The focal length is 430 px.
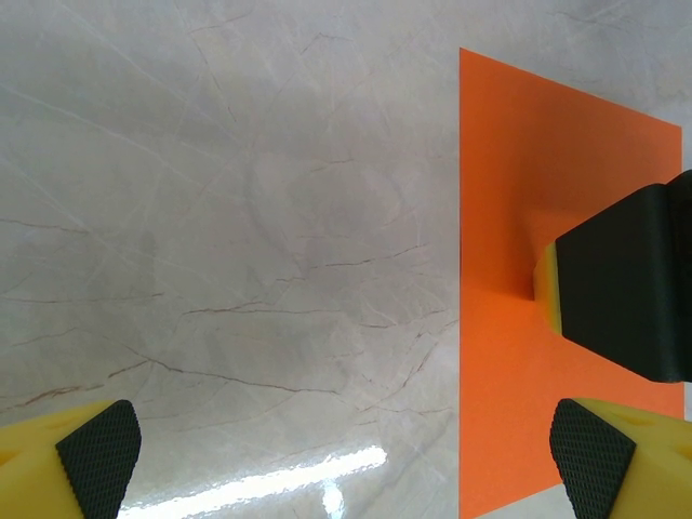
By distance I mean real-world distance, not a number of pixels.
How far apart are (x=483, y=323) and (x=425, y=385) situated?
38mm

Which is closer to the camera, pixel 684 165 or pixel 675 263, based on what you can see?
pixel 675 263

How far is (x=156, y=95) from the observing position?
0.376 ft

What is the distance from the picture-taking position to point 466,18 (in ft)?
0.57

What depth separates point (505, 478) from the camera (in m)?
0.18

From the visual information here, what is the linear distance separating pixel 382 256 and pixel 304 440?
0.07m

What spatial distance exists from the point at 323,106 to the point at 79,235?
0.269 ft

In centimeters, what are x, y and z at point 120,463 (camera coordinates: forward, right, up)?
(8.7, -4.5, -4.2)

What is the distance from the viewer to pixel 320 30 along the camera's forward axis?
13.9cm

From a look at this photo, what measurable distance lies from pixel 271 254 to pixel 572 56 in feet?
0.61

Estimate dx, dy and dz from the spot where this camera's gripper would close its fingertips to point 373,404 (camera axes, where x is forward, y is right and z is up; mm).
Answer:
(55, 11, -15)

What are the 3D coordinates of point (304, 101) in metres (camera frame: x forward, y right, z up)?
(0.136, -0.011, 0.051)

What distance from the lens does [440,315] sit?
16.3cm

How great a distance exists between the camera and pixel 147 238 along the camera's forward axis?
11.3cm

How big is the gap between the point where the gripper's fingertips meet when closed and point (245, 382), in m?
0.04

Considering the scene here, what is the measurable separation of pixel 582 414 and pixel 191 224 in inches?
4.10

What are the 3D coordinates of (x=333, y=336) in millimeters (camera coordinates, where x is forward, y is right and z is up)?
(140, -2, -25)

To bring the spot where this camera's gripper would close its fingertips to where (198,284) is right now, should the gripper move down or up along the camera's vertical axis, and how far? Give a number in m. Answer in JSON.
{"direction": "up", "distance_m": 0.028}

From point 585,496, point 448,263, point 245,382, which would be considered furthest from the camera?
point 448,263

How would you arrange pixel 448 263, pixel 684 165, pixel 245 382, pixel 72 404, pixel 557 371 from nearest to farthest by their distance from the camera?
pixel 72 404 → pixel 245 382 → pixel 448 263 → pixel 557 371 → pixel 684 165

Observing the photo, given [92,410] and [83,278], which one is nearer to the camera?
[92,410]

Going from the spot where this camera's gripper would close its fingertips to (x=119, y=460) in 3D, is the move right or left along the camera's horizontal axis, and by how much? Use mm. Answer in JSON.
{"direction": "left", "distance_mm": 46}

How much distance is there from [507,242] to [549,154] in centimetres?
5.2

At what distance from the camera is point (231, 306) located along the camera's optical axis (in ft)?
0.41

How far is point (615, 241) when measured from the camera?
0.453ft

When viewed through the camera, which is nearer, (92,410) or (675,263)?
(92,410)

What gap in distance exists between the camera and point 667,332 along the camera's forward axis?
0.12m
